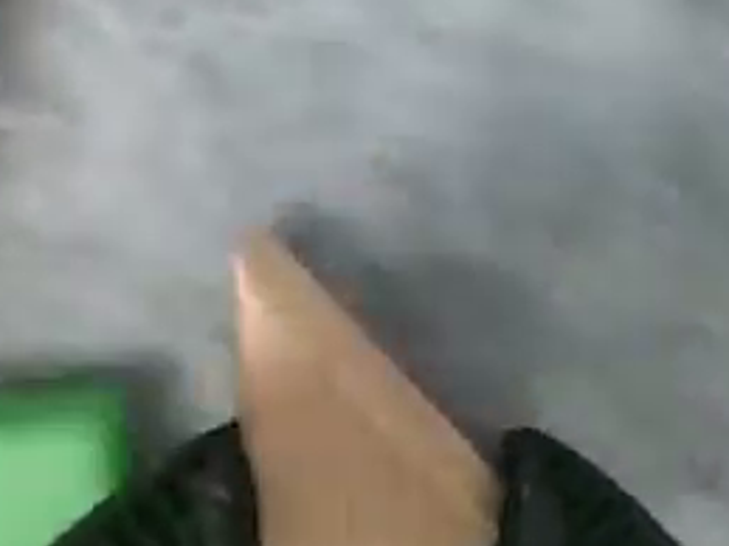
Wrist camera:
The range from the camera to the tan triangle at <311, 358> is 110 millimeters.
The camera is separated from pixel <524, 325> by 117 millimeters.
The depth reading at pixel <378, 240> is 114 millimeters.
